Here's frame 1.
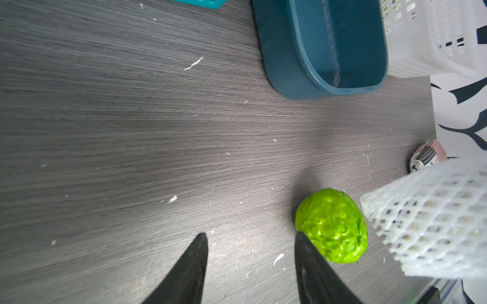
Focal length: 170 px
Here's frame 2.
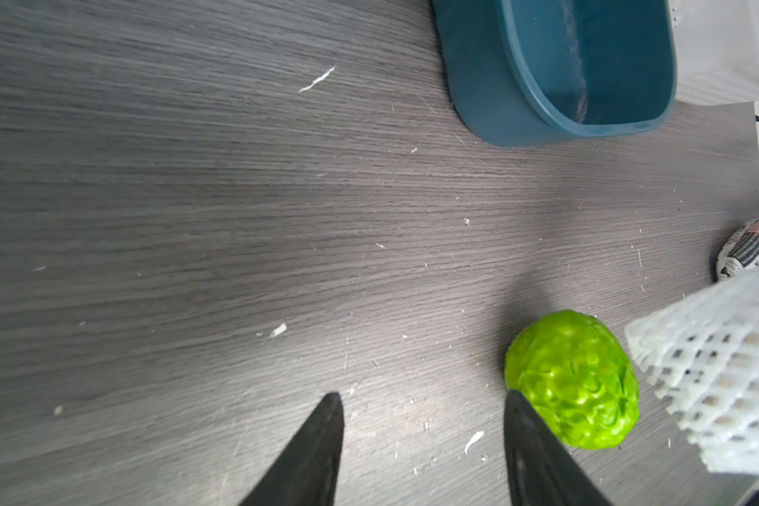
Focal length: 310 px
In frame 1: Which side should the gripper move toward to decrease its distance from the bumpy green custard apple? right
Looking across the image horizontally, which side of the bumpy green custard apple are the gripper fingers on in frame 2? left
